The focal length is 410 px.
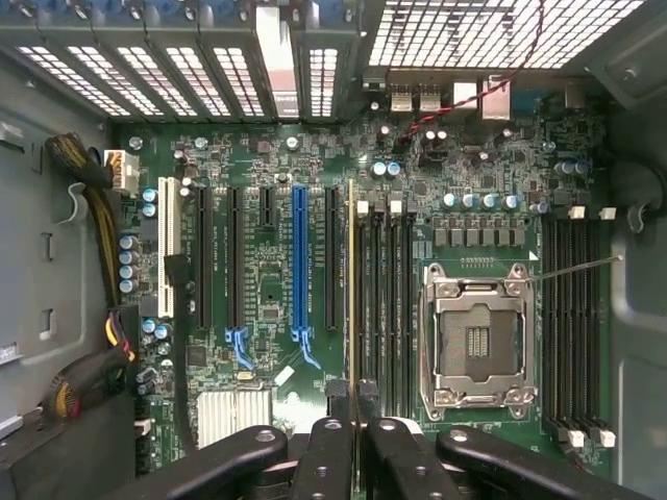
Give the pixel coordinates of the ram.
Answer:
(352, 282)

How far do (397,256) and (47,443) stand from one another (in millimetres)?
203

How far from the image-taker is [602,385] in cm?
27.3

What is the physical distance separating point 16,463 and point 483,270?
10.06 inches

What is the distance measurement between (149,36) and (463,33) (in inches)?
5.60

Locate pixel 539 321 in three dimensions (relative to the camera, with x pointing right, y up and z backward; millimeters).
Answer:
(138, -44, -272)

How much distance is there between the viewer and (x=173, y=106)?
0.24 metres

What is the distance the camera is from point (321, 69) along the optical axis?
0.627 ft

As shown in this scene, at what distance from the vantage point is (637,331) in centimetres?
25.4

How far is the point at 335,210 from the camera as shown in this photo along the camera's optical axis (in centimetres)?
25.8

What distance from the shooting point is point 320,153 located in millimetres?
267

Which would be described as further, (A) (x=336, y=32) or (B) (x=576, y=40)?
(B) (x=576, y=40)

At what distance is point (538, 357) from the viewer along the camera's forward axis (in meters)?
0.27

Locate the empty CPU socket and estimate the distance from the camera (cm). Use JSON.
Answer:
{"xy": [477, 338], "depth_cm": 26.7}

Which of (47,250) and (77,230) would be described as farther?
(77,230)

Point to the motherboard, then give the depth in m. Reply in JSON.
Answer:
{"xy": [271, 292], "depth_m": 0.265}

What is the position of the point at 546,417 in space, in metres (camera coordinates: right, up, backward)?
(0.140, -0.106, -0.266)

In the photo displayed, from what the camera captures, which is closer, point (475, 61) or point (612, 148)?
point (475, 61)

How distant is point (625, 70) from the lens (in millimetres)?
205

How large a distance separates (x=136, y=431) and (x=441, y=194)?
0.24 meters
